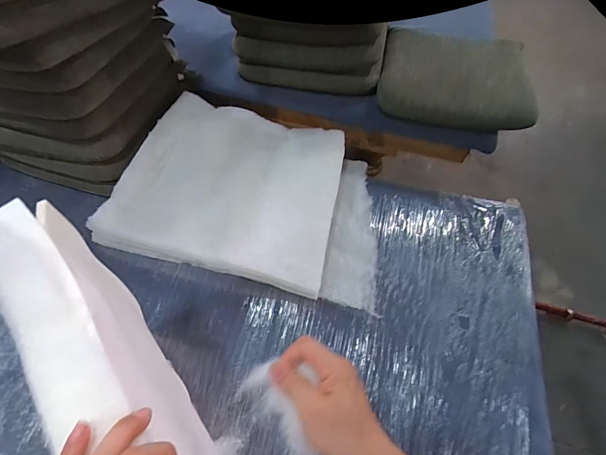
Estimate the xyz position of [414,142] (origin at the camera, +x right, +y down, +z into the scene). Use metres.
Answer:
(0.338, -0.259, 1.069)

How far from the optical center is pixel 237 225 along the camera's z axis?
33.04 inches

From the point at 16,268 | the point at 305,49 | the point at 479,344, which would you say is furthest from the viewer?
the point at 305,49

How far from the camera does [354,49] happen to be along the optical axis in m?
0.96

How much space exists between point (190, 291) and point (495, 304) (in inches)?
28.28

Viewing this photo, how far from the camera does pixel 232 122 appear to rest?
3.325 ft

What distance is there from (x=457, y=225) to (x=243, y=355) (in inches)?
25.59

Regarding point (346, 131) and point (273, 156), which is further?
point (346, 131)

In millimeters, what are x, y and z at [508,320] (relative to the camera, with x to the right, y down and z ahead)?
(467, 212, 799)

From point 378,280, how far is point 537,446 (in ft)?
1.40

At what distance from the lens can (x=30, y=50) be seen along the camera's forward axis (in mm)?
631

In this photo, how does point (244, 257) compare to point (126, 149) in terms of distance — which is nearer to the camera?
point (244, 257)

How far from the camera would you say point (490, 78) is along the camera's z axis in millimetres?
1020

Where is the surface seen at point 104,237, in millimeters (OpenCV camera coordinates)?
(-476, 23, 841)

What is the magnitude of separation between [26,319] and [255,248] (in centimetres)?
52.1

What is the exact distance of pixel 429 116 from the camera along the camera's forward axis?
974 mm

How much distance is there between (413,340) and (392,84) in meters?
0.70

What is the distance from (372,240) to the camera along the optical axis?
89.4 centimetres

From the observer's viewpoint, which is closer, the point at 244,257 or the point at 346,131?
the point at 244,257

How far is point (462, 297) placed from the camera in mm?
842

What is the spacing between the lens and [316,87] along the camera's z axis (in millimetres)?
1043

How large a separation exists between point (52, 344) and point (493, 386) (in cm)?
77.4

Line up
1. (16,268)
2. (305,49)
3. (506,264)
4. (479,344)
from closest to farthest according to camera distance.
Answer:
(16,268) < (479,344) < (506,264) < (305,49)
